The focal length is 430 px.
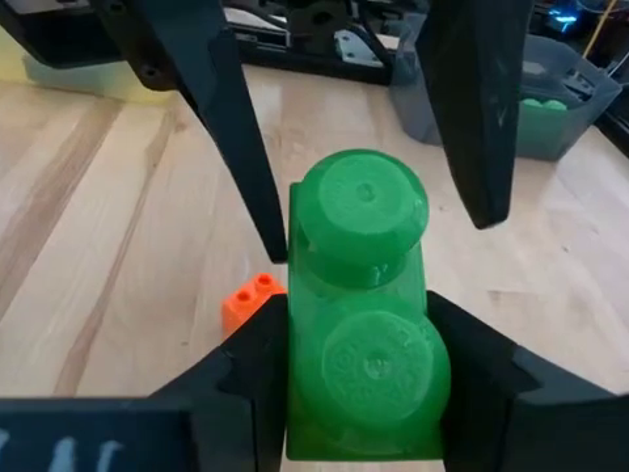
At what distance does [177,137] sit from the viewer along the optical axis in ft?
1.130

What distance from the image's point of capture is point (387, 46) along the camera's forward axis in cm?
50.6

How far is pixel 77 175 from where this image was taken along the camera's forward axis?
0.289 m

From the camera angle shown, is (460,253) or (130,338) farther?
(460,253)

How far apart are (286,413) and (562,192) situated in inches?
15.64

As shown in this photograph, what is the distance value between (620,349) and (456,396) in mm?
255

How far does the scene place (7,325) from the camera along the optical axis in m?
0.201

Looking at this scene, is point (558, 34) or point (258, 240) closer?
point (258, 240)

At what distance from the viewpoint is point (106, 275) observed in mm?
234

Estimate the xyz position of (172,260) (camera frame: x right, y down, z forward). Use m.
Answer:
(-0.085, 0.014, 0.250)

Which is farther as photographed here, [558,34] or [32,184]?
[558,34]

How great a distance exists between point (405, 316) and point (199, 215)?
0.758ft

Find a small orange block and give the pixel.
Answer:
(250, 303)

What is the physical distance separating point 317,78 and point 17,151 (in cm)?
30.6

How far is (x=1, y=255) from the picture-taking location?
23.0 centimetres

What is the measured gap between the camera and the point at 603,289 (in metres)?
0.305

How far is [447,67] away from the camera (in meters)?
0.114

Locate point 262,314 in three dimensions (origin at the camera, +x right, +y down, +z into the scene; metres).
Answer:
(-0.011, 0.017, 0.092)
